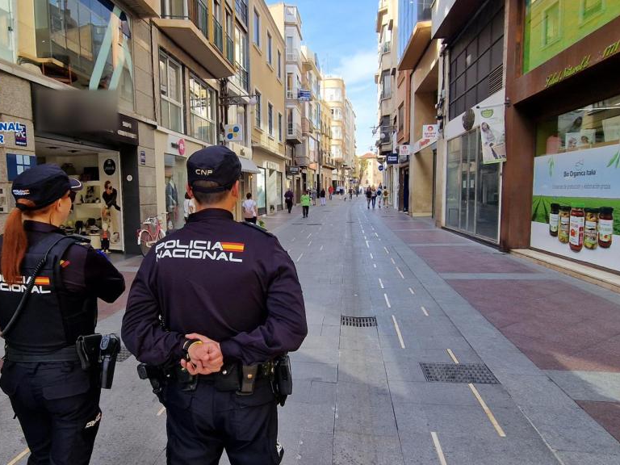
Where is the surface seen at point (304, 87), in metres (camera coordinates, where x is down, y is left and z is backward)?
(-15.05, 0.60, -44.91)

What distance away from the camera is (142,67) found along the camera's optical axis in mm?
11500

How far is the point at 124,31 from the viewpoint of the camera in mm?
10680

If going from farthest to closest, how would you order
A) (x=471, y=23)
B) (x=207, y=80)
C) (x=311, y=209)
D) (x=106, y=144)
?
(x=311, y=209) > (x=207, y=80) > (x=471, y=23) > (x=106, y=144)

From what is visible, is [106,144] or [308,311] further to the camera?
[106,144]

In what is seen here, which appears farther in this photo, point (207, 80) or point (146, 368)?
point (207, 80)

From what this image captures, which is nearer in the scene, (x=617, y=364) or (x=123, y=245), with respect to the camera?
(x=617, y=364)

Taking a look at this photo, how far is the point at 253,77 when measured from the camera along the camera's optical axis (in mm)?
23648

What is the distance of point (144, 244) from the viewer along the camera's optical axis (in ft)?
36.1

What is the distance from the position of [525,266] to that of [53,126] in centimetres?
1020

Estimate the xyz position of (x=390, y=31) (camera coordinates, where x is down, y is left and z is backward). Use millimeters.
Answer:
(-15870, -6307, -34577)

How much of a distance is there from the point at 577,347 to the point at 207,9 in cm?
1561

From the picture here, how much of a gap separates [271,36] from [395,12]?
9.29m

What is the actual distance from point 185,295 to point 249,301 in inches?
10.6

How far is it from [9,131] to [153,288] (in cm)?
671

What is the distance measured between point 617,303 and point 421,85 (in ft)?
59.9

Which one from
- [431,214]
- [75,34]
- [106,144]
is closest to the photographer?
[75,34]

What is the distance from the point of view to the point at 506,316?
20.2 feet

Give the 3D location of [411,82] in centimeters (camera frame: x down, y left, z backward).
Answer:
(-867, -583, -2538)

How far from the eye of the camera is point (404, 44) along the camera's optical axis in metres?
23.3

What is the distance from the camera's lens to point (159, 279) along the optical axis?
1.83m

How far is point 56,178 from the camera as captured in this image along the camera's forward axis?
215 centimetres

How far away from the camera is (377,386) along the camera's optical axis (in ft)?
13.3
